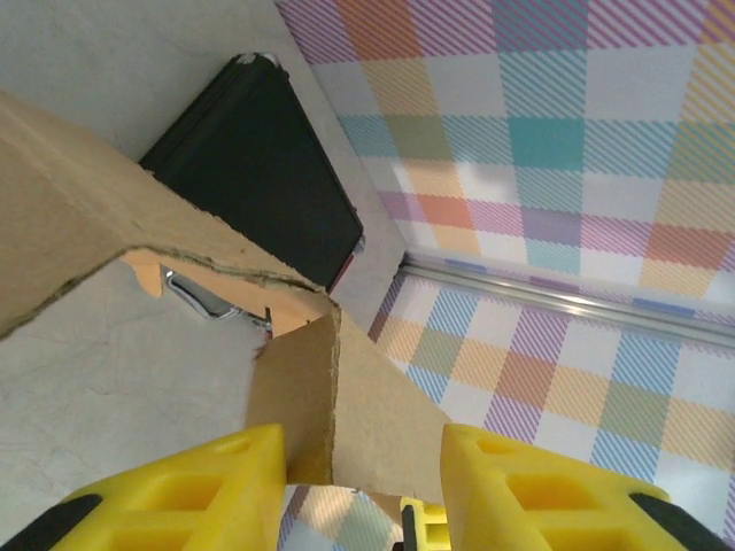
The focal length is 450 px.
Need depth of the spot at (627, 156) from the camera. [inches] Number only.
20.4

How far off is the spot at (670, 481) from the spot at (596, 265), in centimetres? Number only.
34.1

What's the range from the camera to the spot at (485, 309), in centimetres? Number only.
91.6

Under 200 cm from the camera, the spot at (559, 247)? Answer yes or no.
yes

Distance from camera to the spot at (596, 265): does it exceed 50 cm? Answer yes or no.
yes

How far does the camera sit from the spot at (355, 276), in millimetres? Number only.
811

